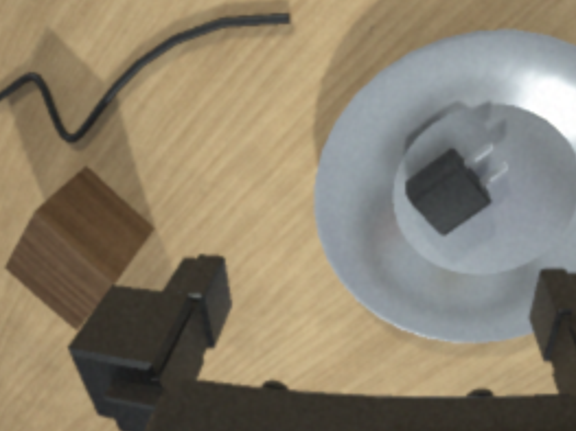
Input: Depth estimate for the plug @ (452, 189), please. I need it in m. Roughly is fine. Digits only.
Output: 0.22
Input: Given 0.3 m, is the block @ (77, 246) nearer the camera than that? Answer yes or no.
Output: yes
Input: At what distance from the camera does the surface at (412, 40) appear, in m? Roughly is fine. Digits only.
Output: 0.21
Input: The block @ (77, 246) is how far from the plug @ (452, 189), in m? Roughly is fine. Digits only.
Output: 0.18
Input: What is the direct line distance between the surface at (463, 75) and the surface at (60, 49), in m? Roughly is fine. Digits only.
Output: 0.21
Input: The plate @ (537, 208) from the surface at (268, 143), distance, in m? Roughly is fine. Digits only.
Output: 0.14
